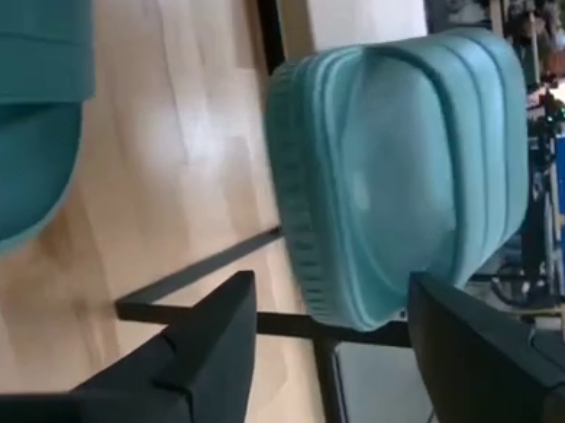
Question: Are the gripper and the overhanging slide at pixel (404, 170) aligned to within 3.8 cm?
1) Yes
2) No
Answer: 1

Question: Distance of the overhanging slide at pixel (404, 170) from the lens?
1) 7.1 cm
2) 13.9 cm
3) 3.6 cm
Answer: 2

